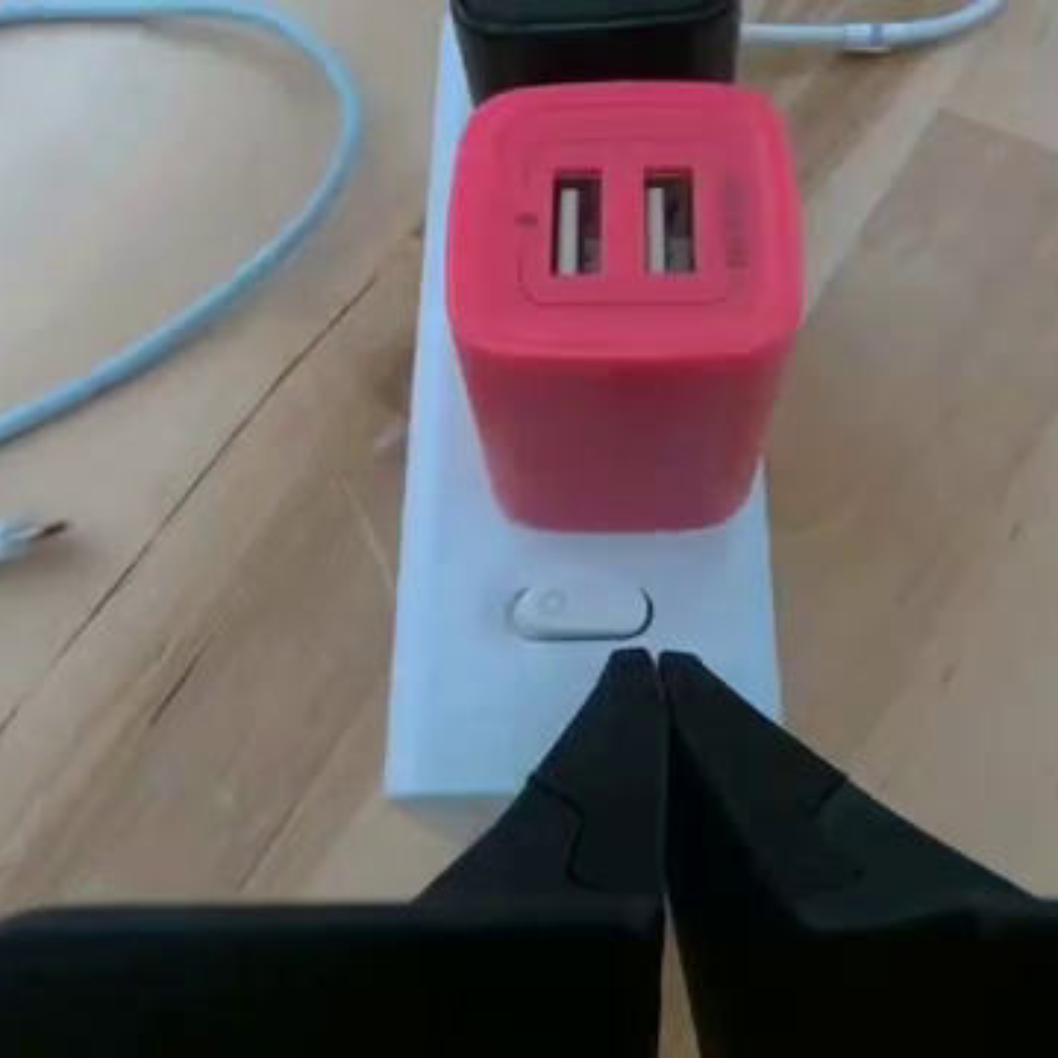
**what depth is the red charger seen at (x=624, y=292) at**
8.5 cm

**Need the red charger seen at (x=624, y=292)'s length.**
4.7 cm

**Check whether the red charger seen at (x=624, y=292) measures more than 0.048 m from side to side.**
no

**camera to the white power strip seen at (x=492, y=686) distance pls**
11.1 cm

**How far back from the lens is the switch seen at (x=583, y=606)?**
11.2 cm

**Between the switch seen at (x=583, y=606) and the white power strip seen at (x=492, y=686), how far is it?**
1.4 cm

